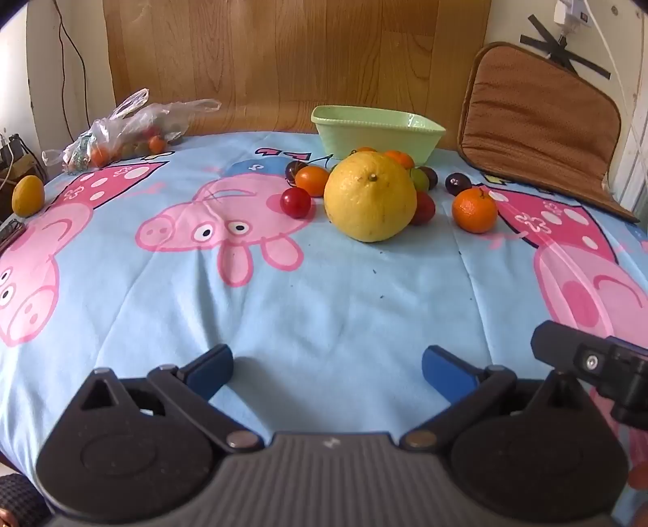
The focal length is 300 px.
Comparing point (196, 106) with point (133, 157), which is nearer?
point (133, 157)

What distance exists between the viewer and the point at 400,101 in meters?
0.461

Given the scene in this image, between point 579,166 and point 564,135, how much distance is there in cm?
7.8

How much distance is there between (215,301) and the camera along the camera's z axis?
6.88 inches

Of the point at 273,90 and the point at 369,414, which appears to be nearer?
the point at 369,414

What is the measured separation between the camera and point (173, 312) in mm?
167

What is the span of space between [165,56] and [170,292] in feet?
1.843

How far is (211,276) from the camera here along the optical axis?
189 mm

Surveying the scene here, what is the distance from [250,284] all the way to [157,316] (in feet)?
0.209

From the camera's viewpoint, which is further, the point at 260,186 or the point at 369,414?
the point at 260,186

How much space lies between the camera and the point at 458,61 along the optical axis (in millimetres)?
385

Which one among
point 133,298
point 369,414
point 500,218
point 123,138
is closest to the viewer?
point 369,414

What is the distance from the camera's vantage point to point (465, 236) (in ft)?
0.773

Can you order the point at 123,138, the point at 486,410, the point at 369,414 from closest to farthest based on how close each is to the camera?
1. the point at 486,410
2. the point at 369,414
3. the point at 123,138

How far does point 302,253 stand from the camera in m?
0.211

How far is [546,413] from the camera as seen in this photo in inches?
2.22

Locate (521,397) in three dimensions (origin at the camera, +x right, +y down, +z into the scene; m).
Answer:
(0.058, 0.036, 0.074)

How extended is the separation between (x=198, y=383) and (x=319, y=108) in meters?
0.446

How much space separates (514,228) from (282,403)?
258 millimetres

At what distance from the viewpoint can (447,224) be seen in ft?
0.813

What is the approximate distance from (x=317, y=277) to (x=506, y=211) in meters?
0.226

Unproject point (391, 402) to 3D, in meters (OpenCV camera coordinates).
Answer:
(0.028, 0.059, 0.132)

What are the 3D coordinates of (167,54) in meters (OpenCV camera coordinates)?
(-0.329, -0.449, 0.412)
